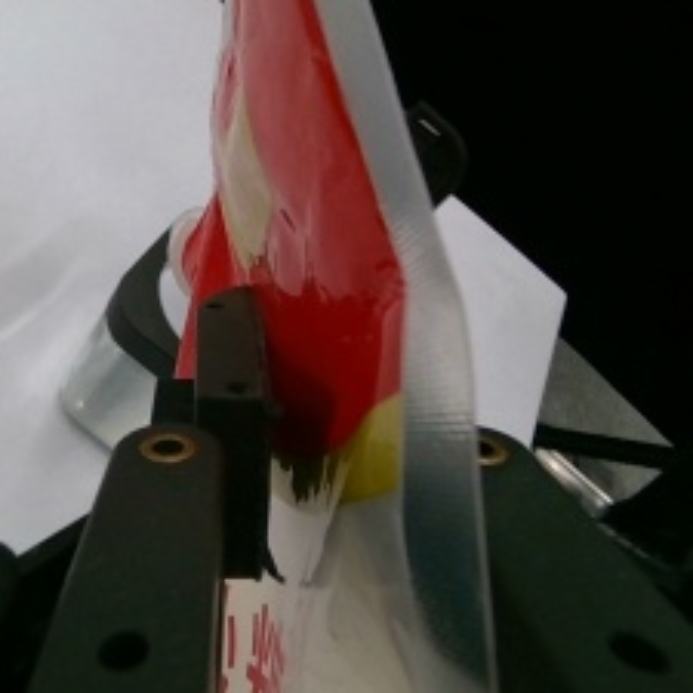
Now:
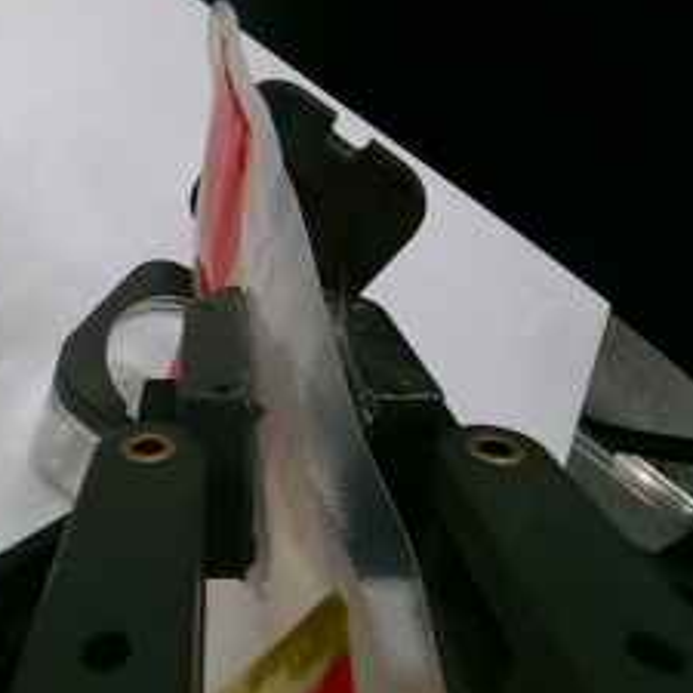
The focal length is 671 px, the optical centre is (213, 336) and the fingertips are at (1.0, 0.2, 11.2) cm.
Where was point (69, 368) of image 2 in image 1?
[124, 299]
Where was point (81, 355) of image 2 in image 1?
[135, 292]
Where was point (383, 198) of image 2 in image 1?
[426, 158]
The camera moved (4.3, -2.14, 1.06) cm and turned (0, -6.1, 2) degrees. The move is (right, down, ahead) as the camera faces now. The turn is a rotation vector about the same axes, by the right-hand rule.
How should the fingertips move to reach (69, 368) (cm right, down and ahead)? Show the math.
Match in image 1: (124, 299)
Lens distortion: small
Corrected for the turn = (124, 299) rotated by (0, 6.1, -2) degrees = (195, 301)
Parallax in x = 195 − 69 = 126 px
Pixels from centre = 195 − 213 = -18 px
Depth = (focal length × move right − pixels from centre × move ahead) ÷ parallax = (671 × 4.3 − (-18) × 1.06) ÷ 126 = (2885.3 − (-19.08)) ÷ 126 = 2904.38 ÷ 126 = 23.1 cm
Right of the camera = (x − centre x) × depth ÷ focal length = (69 − 213) × 23.1 ÷ 671 = -5.0 cm
Down from the camera = (y − centre y) × depth ÷ focal length = (368 − 336) × 23.1 ÷ 671 = 1.1 cm
From the fingertips = (right, down, depth) − fingertips = (-5.0, 1.1, 23.1) − (1.0, 0.2, 11.2) = (-6.0, 0.9, 11.9) cm
If I closed now, would that point be between the fingertips? no
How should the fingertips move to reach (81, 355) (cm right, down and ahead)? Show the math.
Match in image 1: (135, 292)
Lens distortion: small
Corrected for the turn = (135, 292) rotated by (0, 6.1, -2) degrees = (205, 294)
Parallax in x = 205 − 81 = 124 px
Pixels from centre = 205 − 213 = -8 px
Depth = (focal length × move right − pixels from centre × move ahead) ÷ parallax = (671 × 4.3 − (-8) × 1.06) ÷ 124 = (2885.3 − (-8.48)) ÷ 124 = 2893.78 ÷ 124 = 23.3 cm
Right of the camera = (x − centre x) × depth ÷ focal length = (81 − 213) × 23.3 ÷ 671 = -4.6 cm
Down from the camera = (y − centre y) × depth ÷ focal length = (355 − 336) × 23.3 ÷ 671 = 0.7 cm
From the fingertips = (right, down, depth) − fingertips = (-4.6, 0.7, 23.3) − (1.0, 0.2, 11.2) = (-5.6, 0.5, 12.1) cm
If I closed now, would that point be between the fingertips? no
